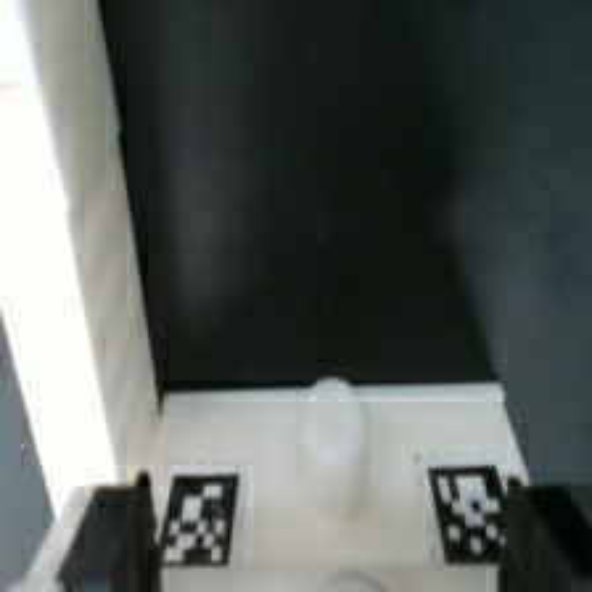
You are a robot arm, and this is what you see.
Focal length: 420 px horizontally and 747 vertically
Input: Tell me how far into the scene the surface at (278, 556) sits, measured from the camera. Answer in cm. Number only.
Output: 11.1
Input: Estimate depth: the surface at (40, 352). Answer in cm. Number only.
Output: 10.1
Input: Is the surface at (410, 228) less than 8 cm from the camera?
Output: no
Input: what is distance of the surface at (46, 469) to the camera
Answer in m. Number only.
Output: 0.111
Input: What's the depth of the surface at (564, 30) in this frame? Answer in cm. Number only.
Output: 10.7
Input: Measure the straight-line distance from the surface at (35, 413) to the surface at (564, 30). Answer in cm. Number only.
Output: 14.5
